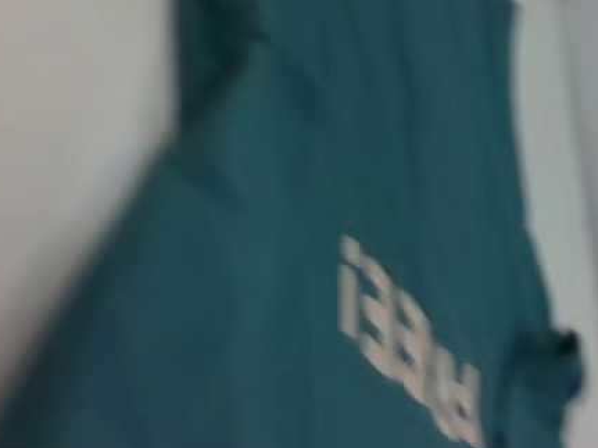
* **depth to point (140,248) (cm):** 24.3
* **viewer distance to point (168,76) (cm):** 29.1
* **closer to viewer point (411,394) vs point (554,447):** point (411,394)
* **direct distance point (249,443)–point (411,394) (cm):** 17.1
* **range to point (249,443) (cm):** 26.7
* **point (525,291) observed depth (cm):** 64.7
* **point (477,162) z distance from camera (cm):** 63.3
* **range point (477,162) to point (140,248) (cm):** 43.3
